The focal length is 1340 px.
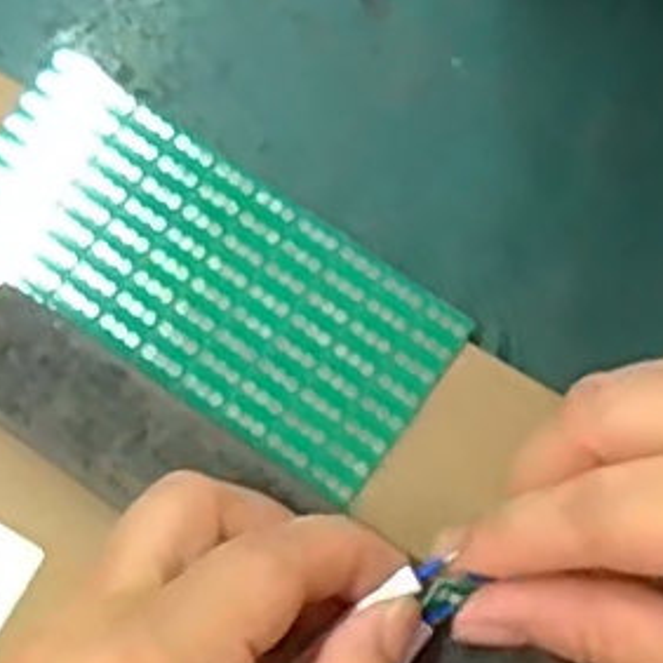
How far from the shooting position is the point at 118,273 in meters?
0.333

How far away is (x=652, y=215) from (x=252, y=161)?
0.340 feet

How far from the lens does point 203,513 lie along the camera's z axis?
272mm

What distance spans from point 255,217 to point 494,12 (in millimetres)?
87

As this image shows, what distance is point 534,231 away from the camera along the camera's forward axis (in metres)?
0.344

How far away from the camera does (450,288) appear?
34.0 cm

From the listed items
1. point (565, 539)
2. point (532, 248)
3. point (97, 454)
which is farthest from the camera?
point (532, 248)

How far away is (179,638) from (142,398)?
3.27 inches

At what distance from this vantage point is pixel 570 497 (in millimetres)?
266

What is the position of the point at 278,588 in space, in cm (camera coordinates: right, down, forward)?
(-1.0, 4.9, 25.6)

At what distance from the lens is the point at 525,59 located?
1.168 feet

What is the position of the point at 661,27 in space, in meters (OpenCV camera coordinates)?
(0.087, -0.081, 0.361)

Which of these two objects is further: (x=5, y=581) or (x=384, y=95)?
(x=384, y=95)

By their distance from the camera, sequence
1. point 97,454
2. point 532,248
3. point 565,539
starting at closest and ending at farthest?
point 565,539 < point 97,454 < point 532,248

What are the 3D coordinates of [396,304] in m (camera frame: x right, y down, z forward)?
(0.016, -0.007, 0.330)

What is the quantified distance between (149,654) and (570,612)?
0.090 m

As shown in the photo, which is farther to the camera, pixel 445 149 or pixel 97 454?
pixel 445 149

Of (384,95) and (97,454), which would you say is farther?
(384,95)

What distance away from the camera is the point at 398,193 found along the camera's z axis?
1.142ft

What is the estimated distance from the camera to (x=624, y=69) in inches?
14.16

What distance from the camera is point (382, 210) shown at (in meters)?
0.347

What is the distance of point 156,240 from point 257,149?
0.038m

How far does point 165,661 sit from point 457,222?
15.2 centimetres
